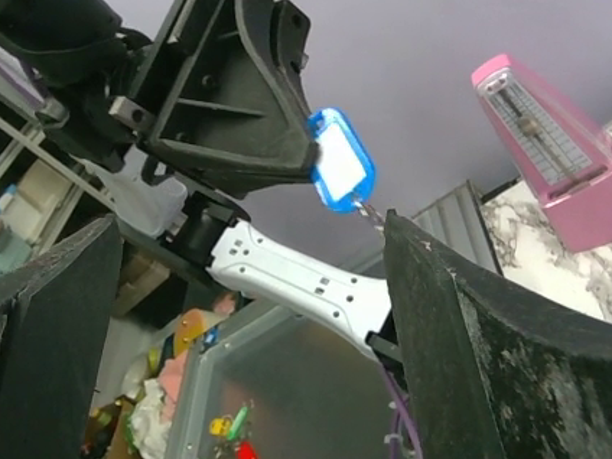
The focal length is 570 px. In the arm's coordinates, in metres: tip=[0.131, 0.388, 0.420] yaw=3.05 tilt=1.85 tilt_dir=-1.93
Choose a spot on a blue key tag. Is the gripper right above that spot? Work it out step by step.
Blue key tag: at (345, 171)
Going straight down, the gripper lands: below the picture
Offset right in the picture: about 0.017 m
Offset up in the picture: about 0.046 m
Picture right, in the arm's axes = (cos(yaw), sin(yaw)) = (cos(3.05), sin(3.05)) = (-0.996, 0.091)
Picture up, in the arm's axes = (-sin(yaw), cos(yaw)) = (-0.091, -0.996)
Move = offset right * picture right + offset up * picture up = 0.017 * (-0.996, 0.091) + 0.046 * (-0.091, -0.996) = (-0.021, -0.044) m
Goal = tip + move = (0.131, 0.388) + (-0.021, -0.044) = (0.110, 0.344) m
Length of the move = sqrt((-0.021)^2 + (-0.044)^2) = 0.049 m
Lined up (within 0.02 m)? 0.049 >= 0.02, so no
